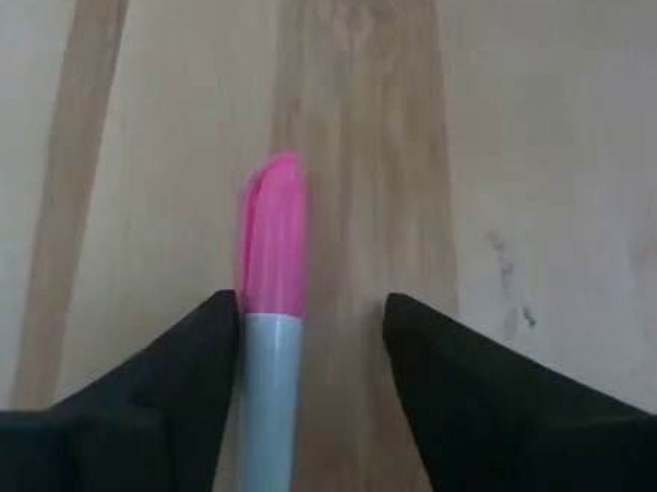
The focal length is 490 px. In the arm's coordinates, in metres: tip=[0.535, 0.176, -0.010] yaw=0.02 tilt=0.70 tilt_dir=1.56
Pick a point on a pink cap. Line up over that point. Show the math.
Pink cap: pixel (273, 246)
Going straight down, the gripper lands at: (310, 307)
Error right in the image ≈ -0.009 m
Error up in the image ≈ 0.011 m
Image right, in the arm's axes = (cos(yaw), sin(yaw)) = (cos(0.02), sin(0.02)) = (1.000, 0.020)
Image up, in the arm's axes = (-sin(yaw), cos(yaw)) = (-0.020, 1.000)
Move = error right × image right + error up × image up = -0.009 × (1.000, 0.020) + 0.011 × (-0.020, 1.000) = (-0.009, 0.011) m
Goal = tip + move = (0.535, 0.176) + (-0.009, 0.011) = (0.526, 0.187) m
Distance to move = √((-0.009)² + 0.011²) = 0.014 m
Lined up already (within 0.02 m)? 0.014 < 0.02, so yes
